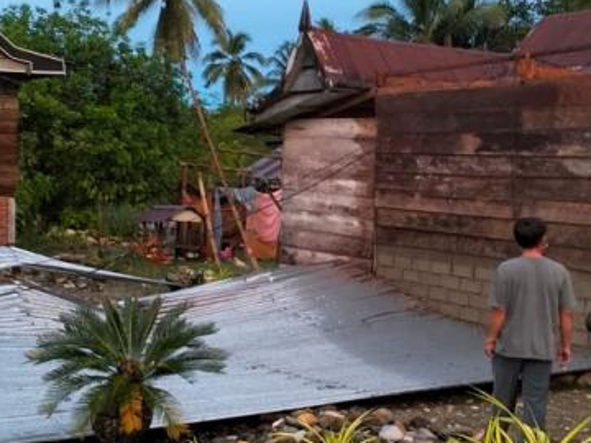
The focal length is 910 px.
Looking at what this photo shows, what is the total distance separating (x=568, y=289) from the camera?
530 cm

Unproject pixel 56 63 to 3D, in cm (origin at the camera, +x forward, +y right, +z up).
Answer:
(1629, -423, 281)

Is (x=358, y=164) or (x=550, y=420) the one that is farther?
(x=358, y=164)

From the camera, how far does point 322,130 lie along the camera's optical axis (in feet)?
39.6

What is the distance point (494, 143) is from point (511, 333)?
15.7 ft

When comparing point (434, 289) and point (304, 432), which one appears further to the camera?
point (434, 289)

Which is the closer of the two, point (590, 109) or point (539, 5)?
point (590, 109)

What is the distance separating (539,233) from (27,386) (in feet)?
13.4

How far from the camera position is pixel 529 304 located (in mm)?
5208

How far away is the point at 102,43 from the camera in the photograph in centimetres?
2312

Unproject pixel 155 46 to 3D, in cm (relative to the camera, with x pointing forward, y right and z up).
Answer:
(3143, -483, 603)

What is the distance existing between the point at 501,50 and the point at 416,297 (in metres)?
25.0

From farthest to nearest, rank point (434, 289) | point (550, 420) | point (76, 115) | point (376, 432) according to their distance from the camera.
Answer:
1. point (76, 115)
2. point (434, 289)
3. point (550, 420)
4. point (376, 432)

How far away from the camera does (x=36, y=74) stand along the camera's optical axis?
16230 millimetres

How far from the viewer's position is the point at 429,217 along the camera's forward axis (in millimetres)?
10595

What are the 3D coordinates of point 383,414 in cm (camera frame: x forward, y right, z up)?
(608, 59, -129)

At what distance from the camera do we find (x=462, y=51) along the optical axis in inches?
561

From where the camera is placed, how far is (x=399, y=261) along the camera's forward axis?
11.0 meters

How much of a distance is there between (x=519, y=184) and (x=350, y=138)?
114 inches

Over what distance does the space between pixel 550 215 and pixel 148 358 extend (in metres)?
4.98

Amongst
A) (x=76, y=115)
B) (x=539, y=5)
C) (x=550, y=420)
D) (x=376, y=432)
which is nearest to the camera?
(x=376, y=432)

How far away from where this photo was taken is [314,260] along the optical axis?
12.3 metres

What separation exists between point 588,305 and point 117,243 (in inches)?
506
